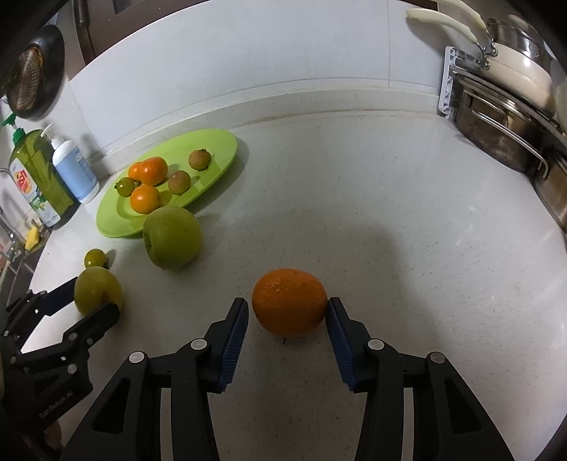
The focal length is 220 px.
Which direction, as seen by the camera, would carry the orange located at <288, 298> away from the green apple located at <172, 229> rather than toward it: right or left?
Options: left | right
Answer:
right
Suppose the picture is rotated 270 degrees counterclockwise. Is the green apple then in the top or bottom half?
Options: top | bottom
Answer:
top
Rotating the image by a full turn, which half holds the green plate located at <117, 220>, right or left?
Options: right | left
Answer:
left
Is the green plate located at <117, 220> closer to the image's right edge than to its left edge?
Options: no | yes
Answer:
no
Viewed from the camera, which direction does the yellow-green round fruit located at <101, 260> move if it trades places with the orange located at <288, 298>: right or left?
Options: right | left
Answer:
right
